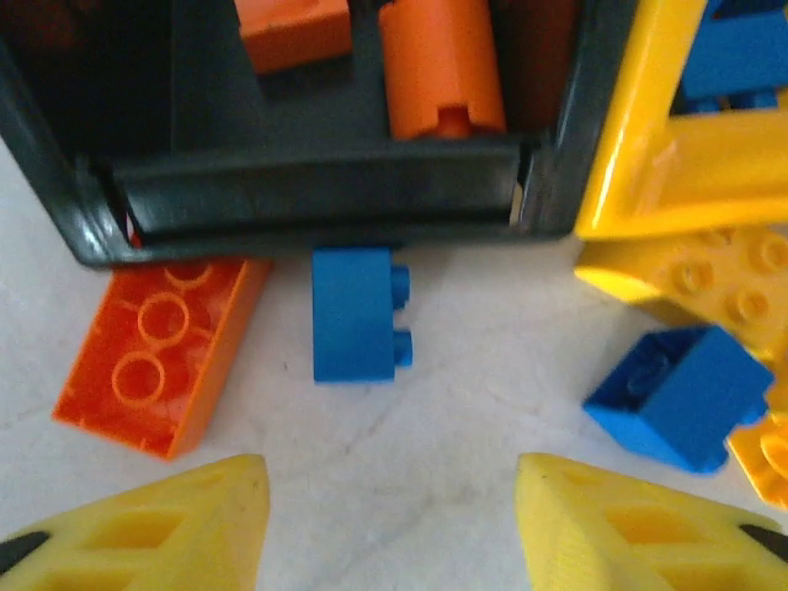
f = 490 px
Does the orange-red brick at (160,357) need moving right or left to be centred horizontally in the frame?
right
Is the width of the blue brick at (355,314) over 40 mm?
no
In relation to the orange-red brick at (160,357), is the blue brick at (355,314) right or left in the image?
right
